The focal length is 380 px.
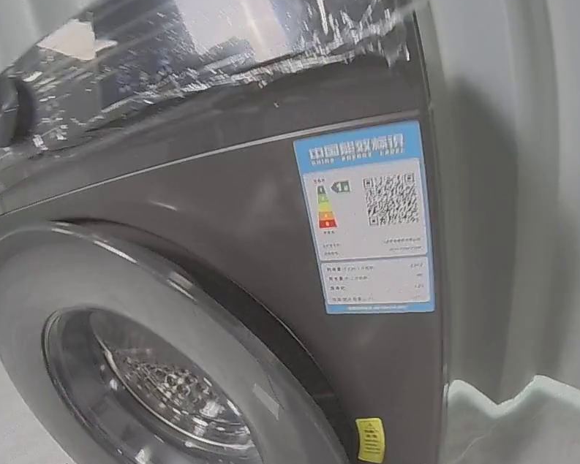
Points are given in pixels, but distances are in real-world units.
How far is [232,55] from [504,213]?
0.65 meters

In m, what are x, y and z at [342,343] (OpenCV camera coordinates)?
(0.036, 0.074, 0.248)

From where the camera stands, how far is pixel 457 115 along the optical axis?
70.0cm

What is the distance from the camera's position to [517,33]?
0.56 meters

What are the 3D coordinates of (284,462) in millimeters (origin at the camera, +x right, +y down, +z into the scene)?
(-1, 182, 269)

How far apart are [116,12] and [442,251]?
247 mm

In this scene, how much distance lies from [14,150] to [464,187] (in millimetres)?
743

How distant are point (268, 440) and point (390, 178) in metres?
0.21

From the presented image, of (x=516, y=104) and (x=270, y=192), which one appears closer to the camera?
(x=270, y=192)

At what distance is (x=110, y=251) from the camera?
231 mm

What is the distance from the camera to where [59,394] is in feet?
1.34

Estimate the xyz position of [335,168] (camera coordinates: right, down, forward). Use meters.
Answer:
(0.025, -0.034, 0.207)

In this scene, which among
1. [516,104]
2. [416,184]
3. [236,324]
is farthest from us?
[516,104]

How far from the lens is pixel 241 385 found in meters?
0.25

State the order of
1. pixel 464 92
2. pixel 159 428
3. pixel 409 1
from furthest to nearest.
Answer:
pixel 464 92, pixel 159 428, pixel 409 1

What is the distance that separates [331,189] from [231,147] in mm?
63

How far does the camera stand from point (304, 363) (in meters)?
0.26

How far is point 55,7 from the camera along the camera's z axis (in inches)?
32.05

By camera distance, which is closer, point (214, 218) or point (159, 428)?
point (214, 218)

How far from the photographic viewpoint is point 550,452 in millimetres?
650

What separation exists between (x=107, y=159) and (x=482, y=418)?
934 millimetres

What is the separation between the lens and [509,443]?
2.309ft

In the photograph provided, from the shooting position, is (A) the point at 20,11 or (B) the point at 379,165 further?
(A) the point at 20,11
